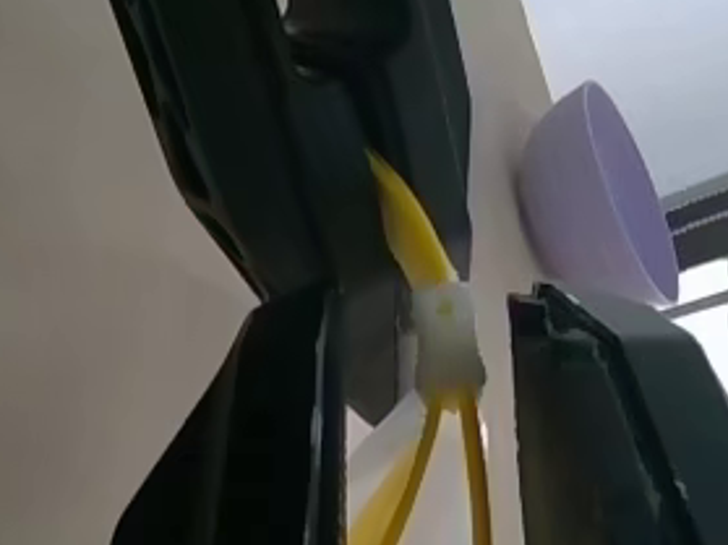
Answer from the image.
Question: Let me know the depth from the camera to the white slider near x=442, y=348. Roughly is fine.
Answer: Roughly 11 centimetres

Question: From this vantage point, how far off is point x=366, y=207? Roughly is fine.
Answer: Roughly 11 centimetres

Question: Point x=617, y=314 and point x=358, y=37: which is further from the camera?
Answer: Point x=358, y=37

